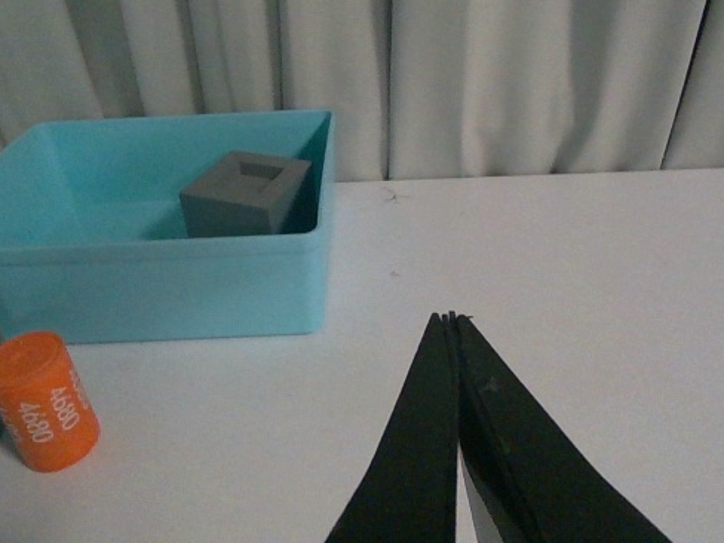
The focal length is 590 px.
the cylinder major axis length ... 93 millimeters.
